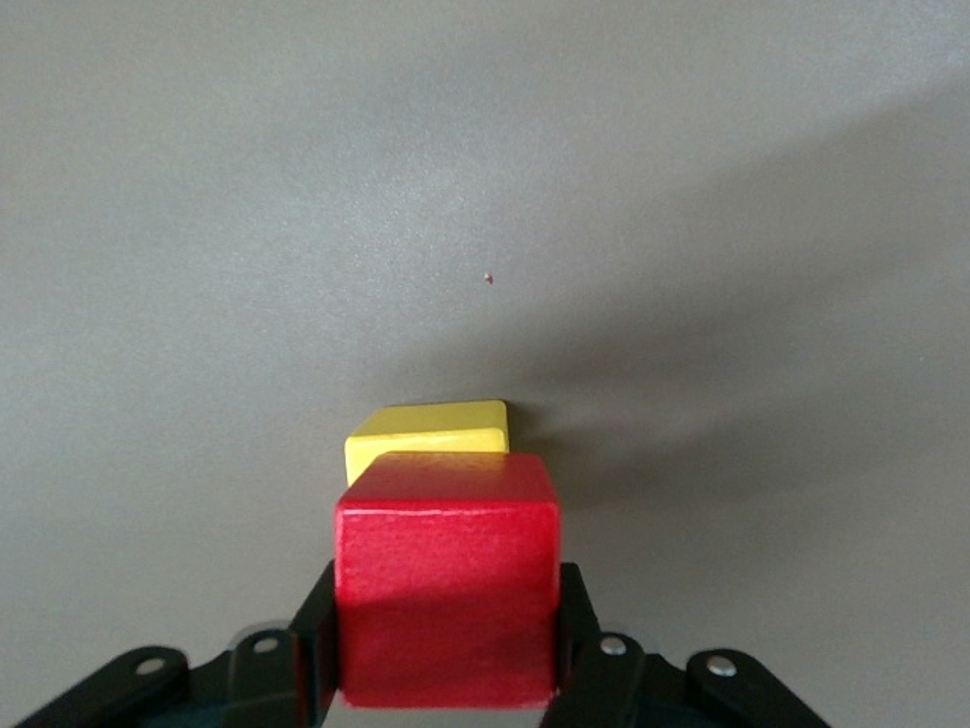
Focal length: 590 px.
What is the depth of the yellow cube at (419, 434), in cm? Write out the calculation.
Physical size ≈ 5.5 cm
Edge pixels: (344, 451), (507, 416)
Apparent size = √((507 − 344)² + (451 − 416)²) = 167 px
Distance = focal length × physical size ÷ apparent size = 590 × 5.5 ÷ 167 = 19.4 cm
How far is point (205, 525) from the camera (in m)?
0.234
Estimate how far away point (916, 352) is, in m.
0.219
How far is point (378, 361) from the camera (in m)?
0.223
